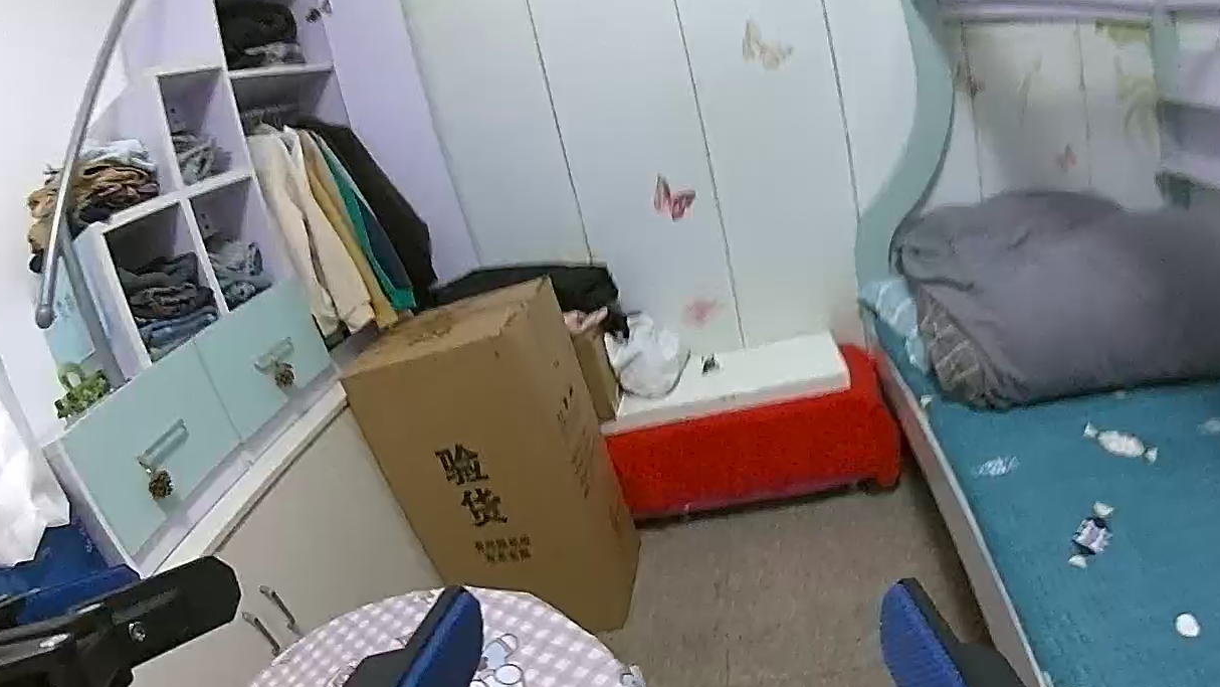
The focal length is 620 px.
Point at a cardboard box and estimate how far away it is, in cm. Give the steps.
Position in the image: (603, 384)
Opposite edges: (585, 332), (613, 418)
Size in pixels = √((613 - 585)² + (418 - 332)²) = 90 px
Real size ≈ 25.0 cm
Depth = focal length × real size / size in pixels = 620 × 25.0 / 90 = 172.2 cm
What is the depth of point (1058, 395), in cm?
120.4
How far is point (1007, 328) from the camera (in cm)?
115.3
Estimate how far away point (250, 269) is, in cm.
116.6
